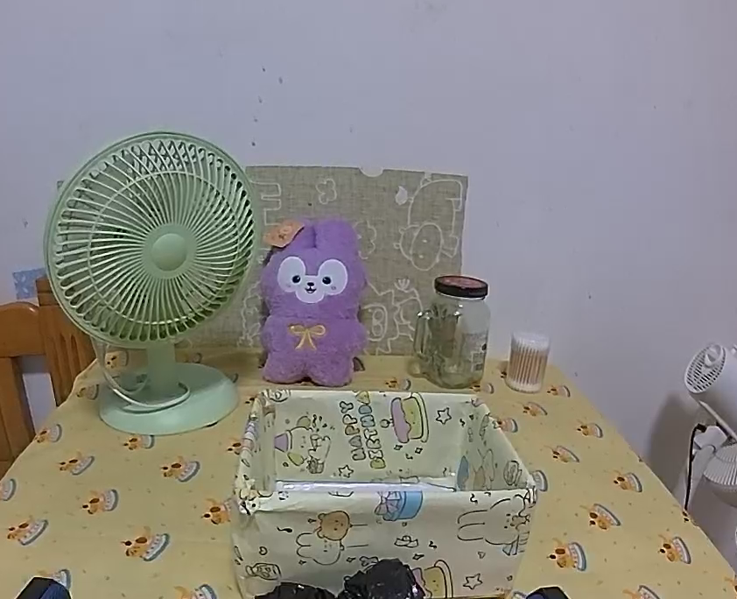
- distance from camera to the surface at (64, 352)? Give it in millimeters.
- 729 mm.
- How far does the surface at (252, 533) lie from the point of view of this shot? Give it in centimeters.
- 29.9 cm.
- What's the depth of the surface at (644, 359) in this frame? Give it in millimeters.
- 884 mm.
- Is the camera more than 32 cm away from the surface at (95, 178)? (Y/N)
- Y.
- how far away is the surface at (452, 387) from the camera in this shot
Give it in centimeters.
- 72.3 cm.
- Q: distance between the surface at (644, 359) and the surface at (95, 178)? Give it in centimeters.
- 88.8 cm.
